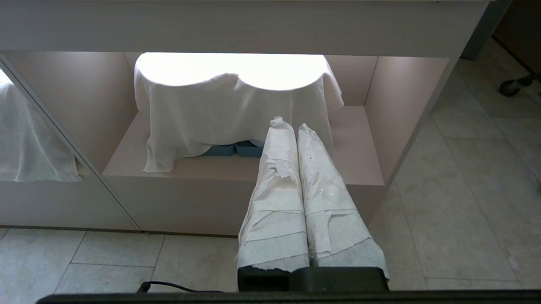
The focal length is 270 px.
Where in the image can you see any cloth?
203,114
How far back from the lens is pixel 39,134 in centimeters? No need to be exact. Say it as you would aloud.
seventy-five centimetres
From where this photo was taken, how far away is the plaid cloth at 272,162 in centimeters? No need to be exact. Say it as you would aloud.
not in this picture
